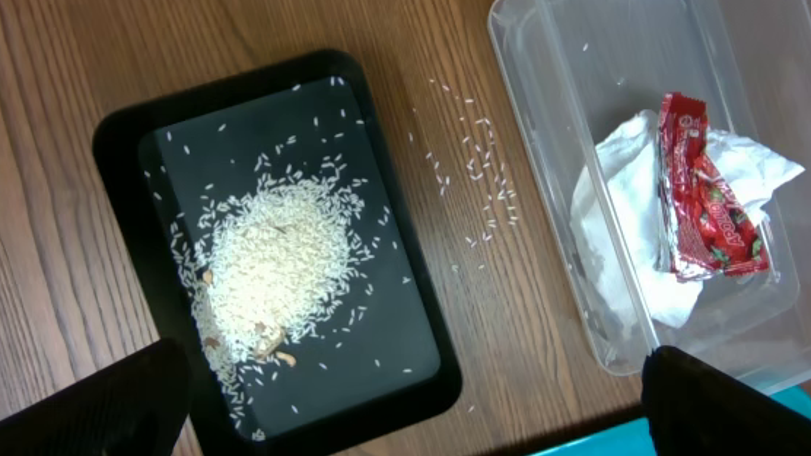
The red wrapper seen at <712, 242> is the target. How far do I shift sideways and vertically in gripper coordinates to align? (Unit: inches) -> 8.1 in to the right / 4.0 in down
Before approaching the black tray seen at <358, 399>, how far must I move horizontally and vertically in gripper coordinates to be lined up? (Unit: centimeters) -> 4.9 cm to the left / 23.1 cm down
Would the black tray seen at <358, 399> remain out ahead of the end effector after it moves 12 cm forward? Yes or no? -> yes
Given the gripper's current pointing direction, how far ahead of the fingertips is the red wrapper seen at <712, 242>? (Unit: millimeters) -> 215 mm
